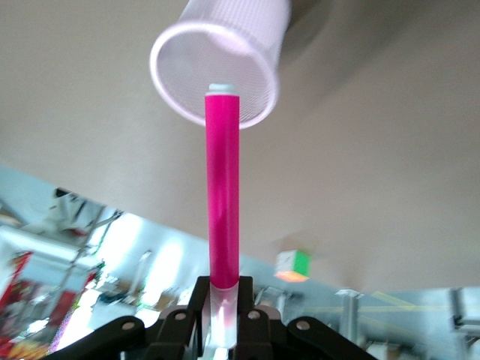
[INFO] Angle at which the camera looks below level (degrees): 30
